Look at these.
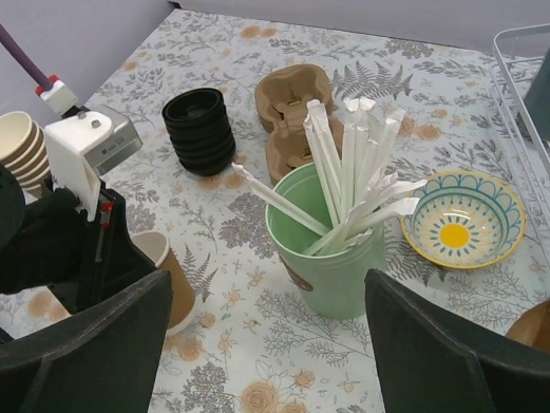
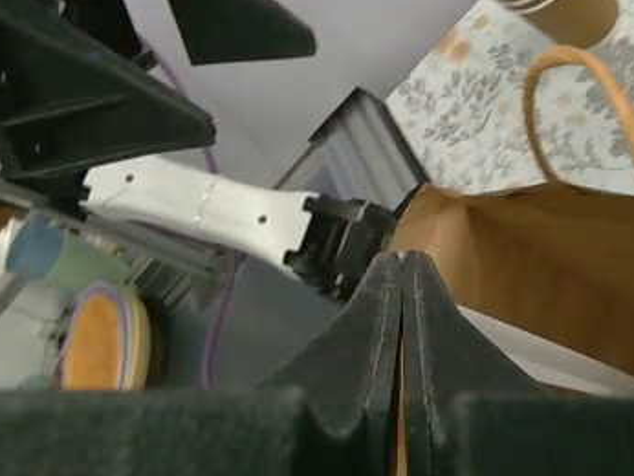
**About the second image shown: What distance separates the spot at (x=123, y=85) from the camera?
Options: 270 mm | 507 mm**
270 mm

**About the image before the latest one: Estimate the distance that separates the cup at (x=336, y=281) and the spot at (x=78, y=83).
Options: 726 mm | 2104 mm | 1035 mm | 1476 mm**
726 mm

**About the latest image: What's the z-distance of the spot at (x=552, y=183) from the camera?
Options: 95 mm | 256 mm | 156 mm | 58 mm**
256 mm

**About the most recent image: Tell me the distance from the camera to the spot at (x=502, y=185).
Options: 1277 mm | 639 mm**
639 mm

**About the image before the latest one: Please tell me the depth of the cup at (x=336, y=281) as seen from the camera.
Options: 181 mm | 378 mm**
378 mm

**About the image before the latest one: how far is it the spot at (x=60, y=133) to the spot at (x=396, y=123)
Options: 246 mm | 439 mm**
246 mm

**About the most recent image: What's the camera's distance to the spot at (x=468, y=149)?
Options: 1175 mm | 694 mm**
694 mm

